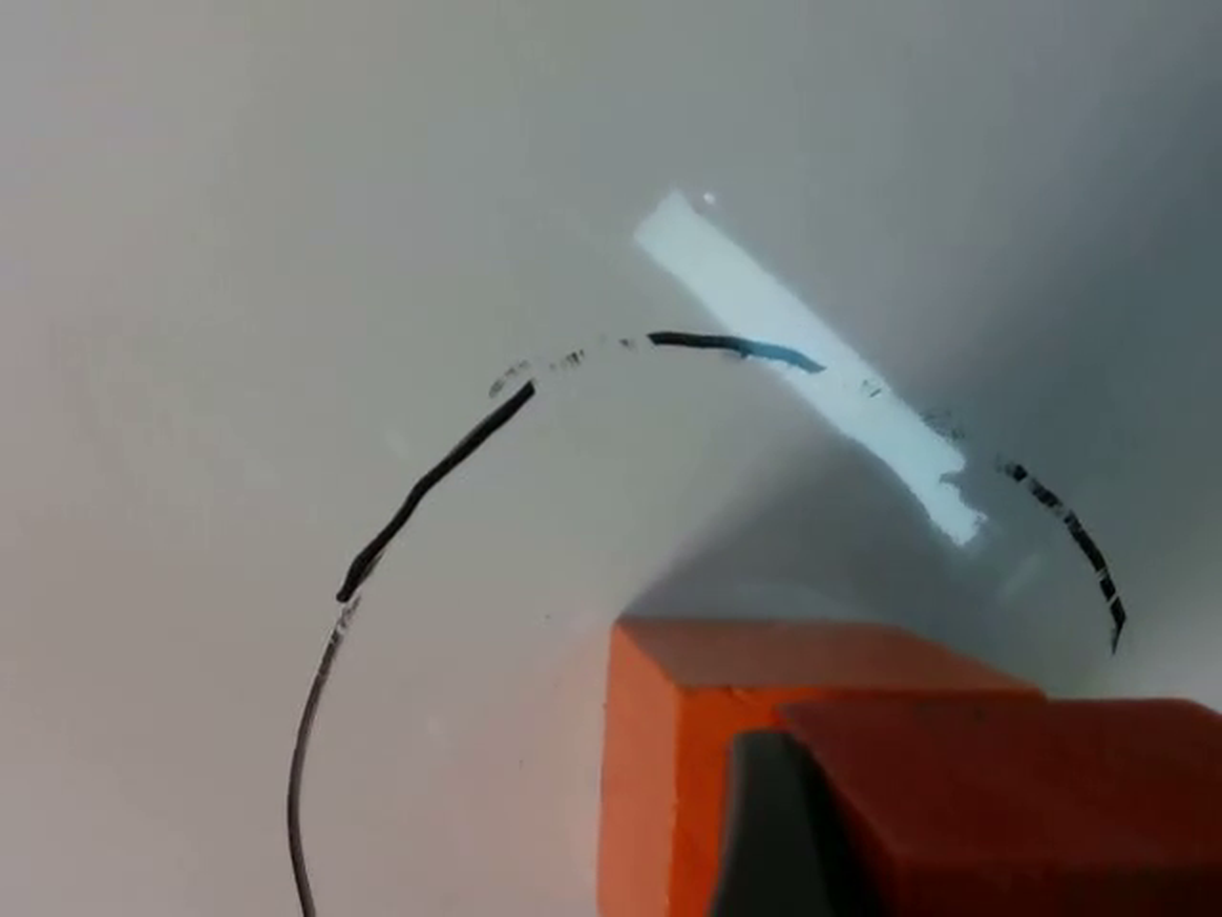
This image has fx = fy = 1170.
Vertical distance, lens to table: 19 centimetres
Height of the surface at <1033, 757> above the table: 8 centimetres
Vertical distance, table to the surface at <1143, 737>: 8 centimetres
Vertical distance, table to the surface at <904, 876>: 10 centimetres
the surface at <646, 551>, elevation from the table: 0 centimetres
